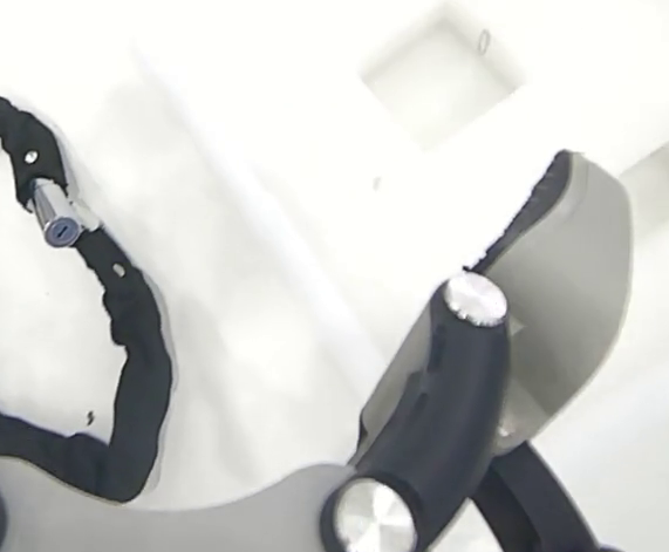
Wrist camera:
front-most of the point at 90,174, the point at 435,87: the point at 435,87
front-most of the point at 420,293, the point at 550,247: the point at 550,247
front-most of the point at 233,28, the point at 57,41: the point at 233,28
